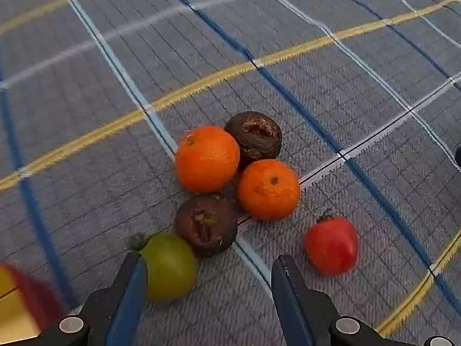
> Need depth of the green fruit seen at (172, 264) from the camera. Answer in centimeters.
15.6 centimeters.
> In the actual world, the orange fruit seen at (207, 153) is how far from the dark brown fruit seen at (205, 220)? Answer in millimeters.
Straight line: 37 millimeters.
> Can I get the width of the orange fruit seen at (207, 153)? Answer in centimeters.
It's about 3.7 centimeters across.
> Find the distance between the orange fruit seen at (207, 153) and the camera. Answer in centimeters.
Close to 18.3 centimeters.
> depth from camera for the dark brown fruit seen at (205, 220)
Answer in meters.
About 0.178 meters.
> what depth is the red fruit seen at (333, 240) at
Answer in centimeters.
Roughly 16.9 centimeters from the viewpoint.
